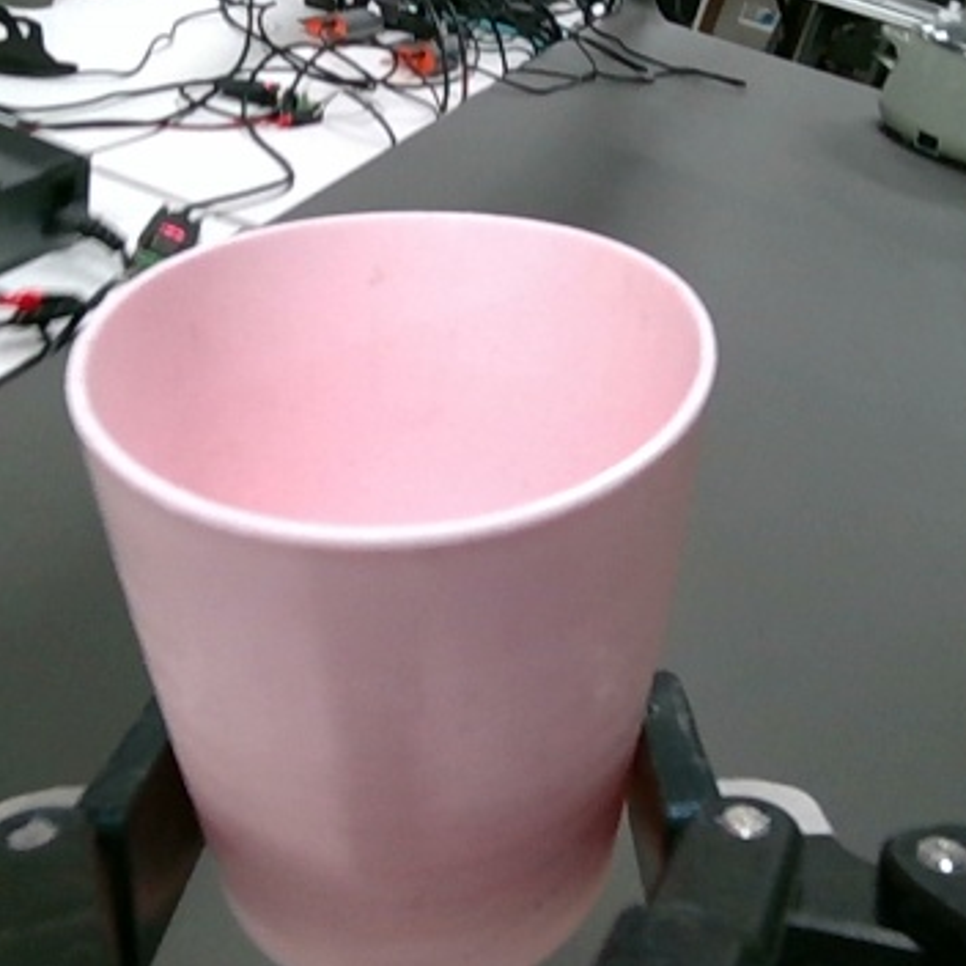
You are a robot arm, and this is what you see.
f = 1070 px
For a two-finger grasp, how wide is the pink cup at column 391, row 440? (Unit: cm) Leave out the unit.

6

